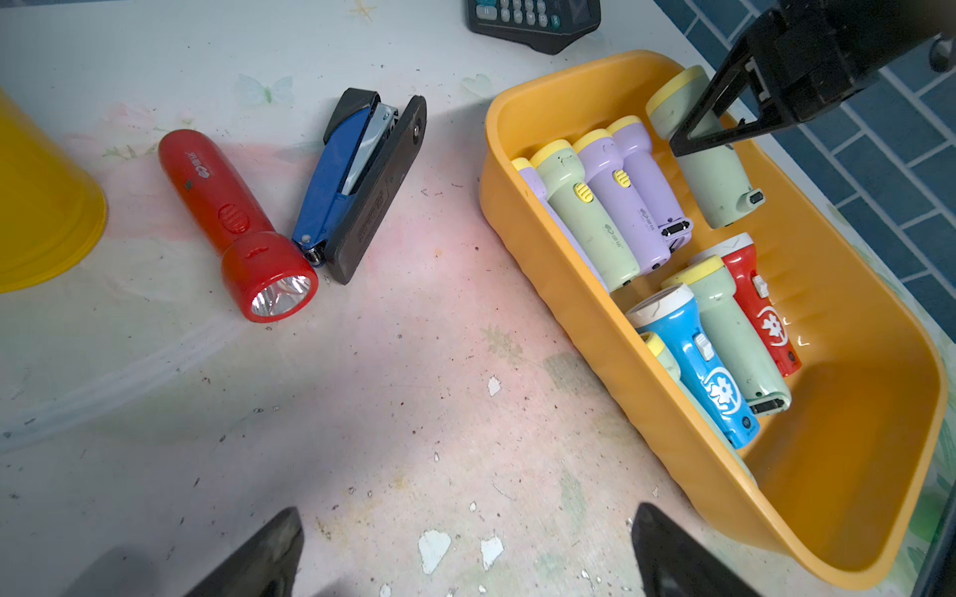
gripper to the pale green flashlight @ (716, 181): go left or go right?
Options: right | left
right

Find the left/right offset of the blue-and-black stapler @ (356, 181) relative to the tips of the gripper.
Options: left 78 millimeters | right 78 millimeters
left 78 millimeters

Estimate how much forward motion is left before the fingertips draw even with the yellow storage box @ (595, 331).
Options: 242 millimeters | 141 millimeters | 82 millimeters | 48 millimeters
141 millimeters

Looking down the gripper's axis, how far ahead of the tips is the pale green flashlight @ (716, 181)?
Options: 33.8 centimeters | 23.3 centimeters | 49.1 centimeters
23.3 centimeters

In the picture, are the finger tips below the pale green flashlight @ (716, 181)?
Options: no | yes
yes

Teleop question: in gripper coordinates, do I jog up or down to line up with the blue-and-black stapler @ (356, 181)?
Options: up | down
up

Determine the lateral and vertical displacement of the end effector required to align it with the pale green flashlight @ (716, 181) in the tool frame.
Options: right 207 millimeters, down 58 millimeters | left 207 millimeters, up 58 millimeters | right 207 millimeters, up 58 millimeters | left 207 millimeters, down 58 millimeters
right 207 millimeters, up 58 millimeters

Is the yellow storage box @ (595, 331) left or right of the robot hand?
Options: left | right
right

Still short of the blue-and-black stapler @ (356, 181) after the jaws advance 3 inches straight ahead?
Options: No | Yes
Yes

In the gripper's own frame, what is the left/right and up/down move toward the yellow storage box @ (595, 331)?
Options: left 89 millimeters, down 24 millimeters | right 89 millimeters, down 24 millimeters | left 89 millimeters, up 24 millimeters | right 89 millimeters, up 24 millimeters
right 89 millimeters, down 24 millimeters

